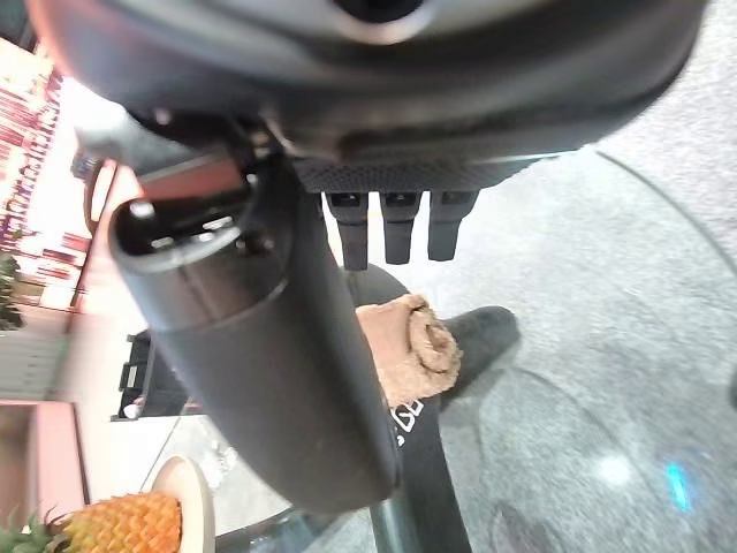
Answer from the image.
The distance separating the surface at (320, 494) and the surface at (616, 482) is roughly 53.3 centimeters.
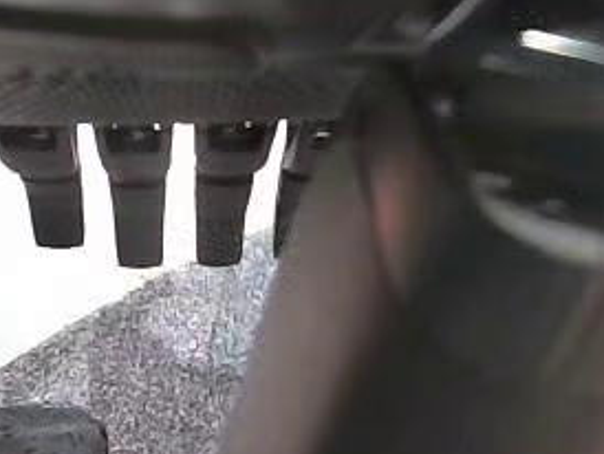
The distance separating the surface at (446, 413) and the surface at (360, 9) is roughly 3.8 centimeters.
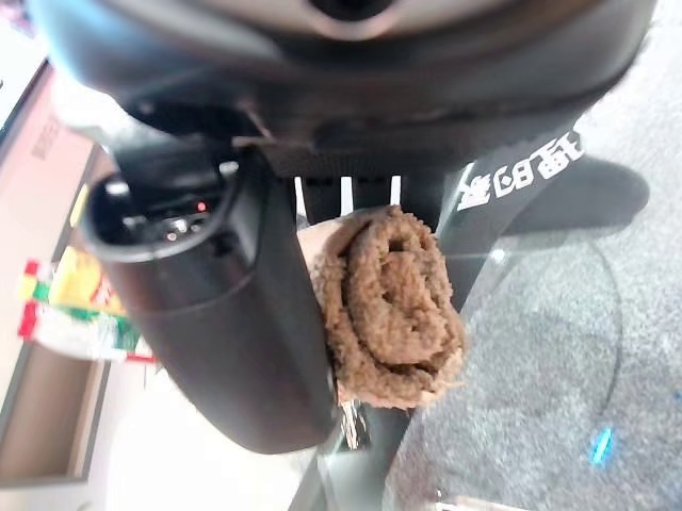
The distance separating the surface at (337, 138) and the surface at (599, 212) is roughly 58.5 centimeters.
